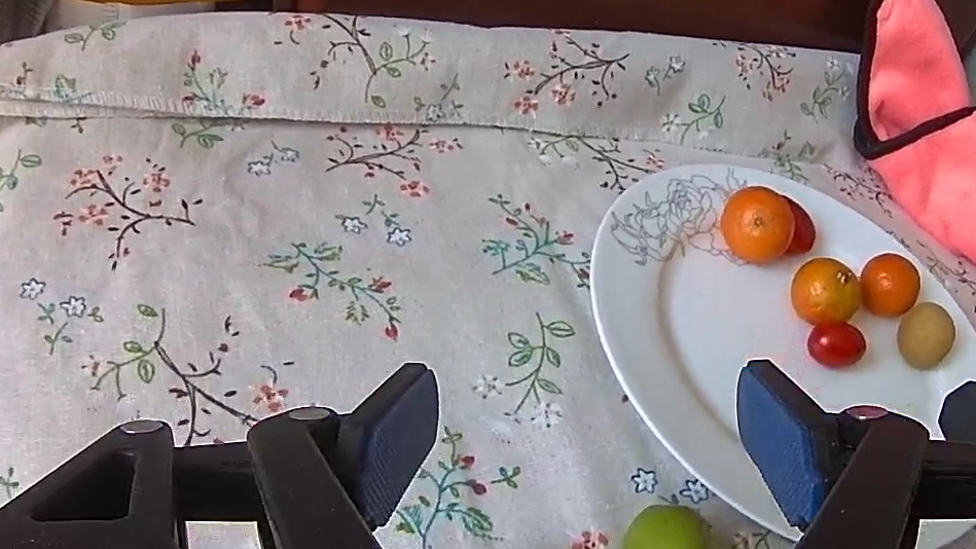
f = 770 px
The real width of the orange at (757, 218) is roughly 0.033m.
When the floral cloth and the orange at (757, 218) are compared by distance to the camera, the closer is the floral cloth.
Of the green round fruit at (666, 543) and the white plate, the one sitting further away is the white plate.
